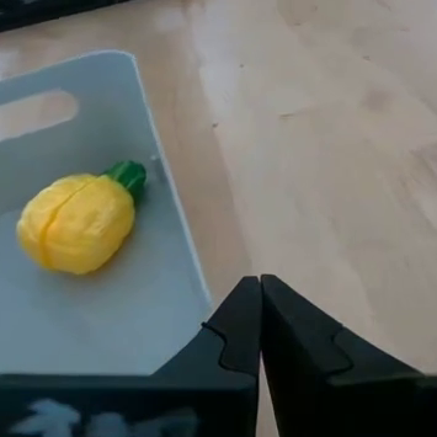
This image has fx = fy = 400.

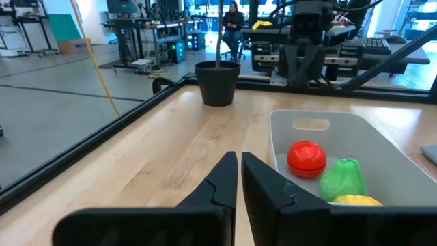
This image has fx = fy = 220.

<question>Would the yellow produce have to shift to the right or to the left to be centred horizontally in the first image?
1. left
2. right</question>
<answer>2. right</answer>
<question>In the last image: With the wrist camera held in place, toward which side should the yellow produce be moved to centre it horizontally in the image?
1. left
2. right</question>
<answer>1. left</answer>
